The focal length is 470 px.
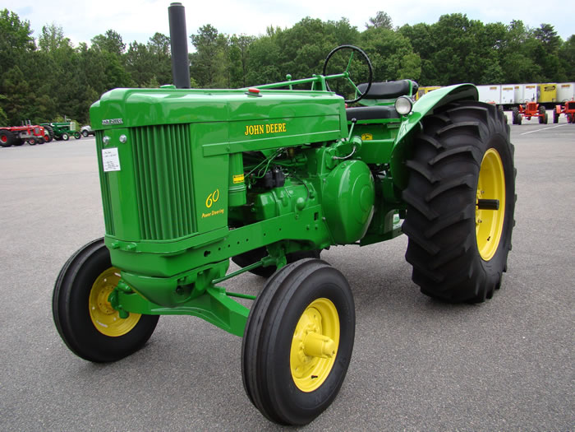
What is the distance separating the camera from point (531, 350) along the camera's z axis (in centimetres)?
264

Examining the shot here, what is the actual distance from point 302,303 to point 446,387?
2.94 ft

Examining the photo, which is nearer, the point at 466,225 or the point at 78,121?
the point at 466,225

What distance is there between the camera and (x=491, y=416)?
6.89 ft

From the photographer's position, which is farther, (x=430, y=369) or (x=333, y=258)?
(x=333, y=258)

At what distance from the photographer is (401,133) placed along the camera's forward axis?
301cm

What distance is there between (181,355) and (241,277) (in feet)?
4.48

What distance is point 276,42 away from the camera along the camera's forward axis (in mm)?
63188

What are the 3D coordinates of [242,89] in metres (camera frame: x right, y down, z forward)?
(-0.25, -0.71, 2.62)

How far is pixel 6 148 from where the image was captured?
25297 mm

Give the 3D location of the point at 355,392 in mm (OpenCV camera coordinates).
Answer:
(343, 890, 2361)

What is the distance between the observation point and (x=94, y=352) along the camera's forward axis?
2676 millimetres

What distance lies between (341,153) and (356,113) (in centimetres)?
68

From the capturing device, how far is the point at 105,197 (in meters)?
2.23

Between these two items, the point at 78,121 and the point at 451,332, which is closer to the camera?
the point at 451,332

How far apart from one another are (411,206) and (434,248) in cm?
31

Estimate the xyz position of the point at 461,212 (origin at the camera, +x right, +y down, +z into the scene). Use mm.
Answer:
(1085, -21, 2912)

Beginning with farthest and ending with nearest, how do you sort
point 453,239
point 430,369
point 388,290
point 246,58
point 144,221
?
1. point 246,58
2. point 388,290
3. point 453,239
4. point 430,369
5. point 144,221

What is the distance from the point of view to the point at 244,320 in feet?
7.54

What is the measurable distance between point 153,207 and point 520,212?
5165 millimetres

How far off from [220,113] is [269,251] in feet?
3.36

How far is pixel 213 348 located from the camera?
2.86 m

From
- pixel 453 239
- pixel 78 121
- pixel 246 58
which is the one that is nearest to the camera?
pixel 453 239
